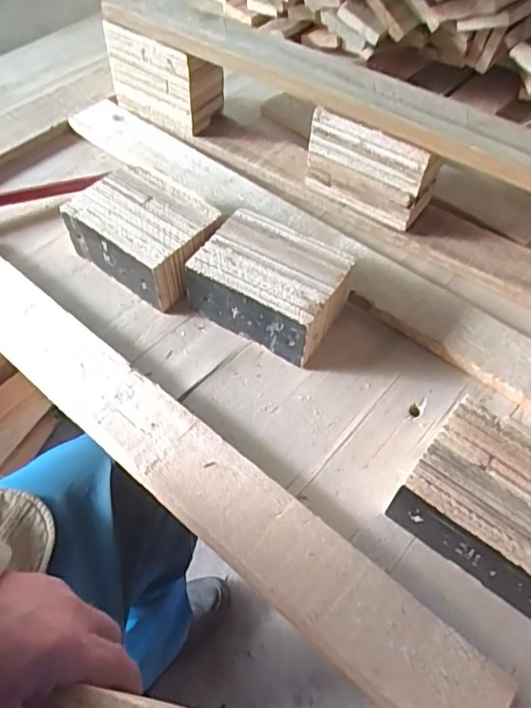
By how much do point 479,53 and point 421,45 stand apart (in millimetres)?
78

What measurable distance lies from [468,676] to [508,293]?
0.34 metres

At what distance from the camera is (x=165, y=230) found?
1.550ft

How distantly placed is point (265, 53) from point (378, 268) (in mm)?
258

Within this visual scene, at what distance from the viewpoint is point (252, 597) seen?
941mm

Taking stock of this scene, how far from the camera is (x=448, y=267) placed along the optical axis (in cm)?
54.2

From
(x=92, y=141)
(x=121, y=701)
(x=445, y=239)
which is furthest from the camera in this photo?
(x=92, y=141)

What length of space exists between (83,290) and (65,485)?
0.18 meters

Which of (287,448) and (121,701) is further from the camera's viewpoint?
(287,448)

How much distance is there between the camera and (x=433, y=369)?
475 millimetres

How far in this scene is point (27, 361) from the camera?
0.46 m

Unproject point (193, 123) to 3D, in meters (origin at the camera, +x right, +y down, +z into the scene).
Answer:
(-0.086, -0.275, 0.649)

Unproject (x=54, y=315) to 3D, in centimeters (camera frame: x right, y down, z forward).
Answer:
(-18.2, -3.4, 46.9)

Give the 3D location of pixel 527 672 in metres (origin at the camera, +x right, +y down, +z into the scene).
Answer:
(0.164, 0.199, 0.340)

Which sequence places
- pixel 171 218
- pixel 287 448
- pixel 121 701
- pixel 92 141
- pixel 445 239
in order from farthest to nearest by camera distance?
pixel 92 141
pixel 445 239
pixel 171 218
pixel 287 448
pixel 121 701

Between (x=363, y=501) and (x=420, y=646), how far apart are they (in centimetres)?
10.1

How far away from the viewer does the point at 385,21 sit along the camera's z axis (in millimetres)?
704

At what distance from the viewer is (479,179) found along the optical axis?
0.63 m

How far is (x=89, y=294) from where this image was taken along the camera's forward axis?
50.8 centimetres

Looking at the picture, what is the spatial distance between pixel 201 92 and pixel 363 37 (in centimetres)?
22.6

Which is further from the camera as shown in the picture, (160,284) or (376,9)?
(376,9)

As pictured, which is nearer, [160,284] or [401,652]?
[401,652]

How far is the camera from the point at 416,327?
19.00 inches
